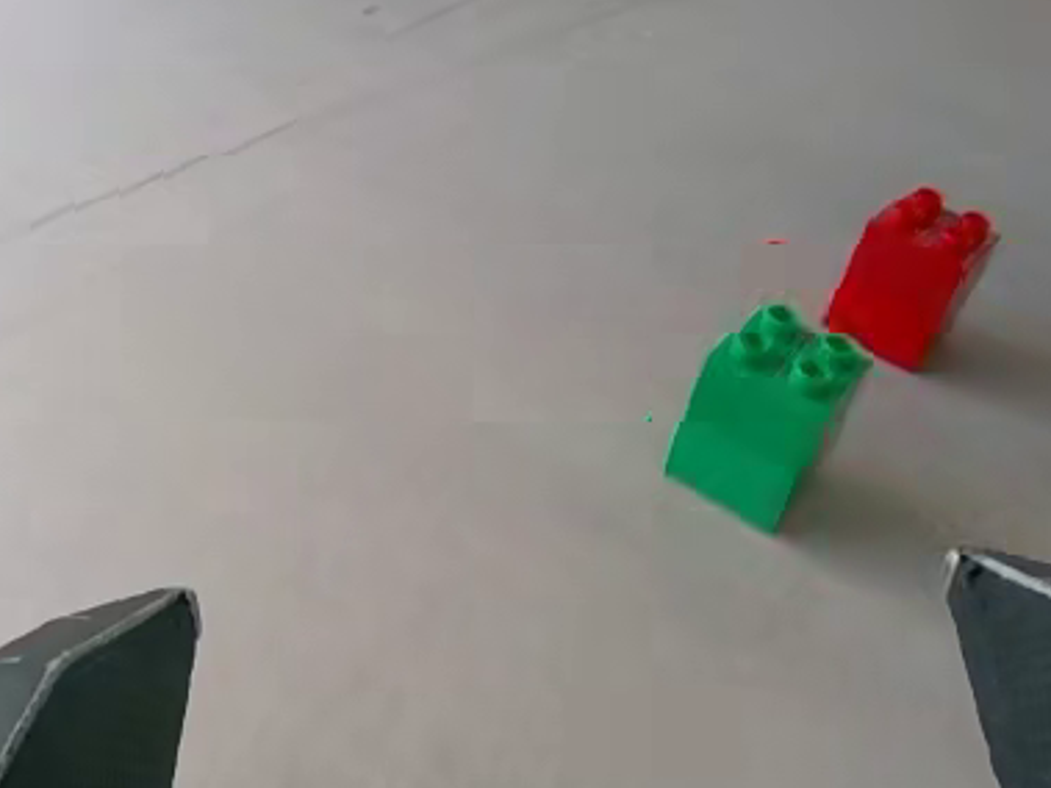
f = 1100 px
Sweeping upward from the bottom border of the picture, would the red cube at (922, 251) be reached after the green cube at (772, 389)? yes
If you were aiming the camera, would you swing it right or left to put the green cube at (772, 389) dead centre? right
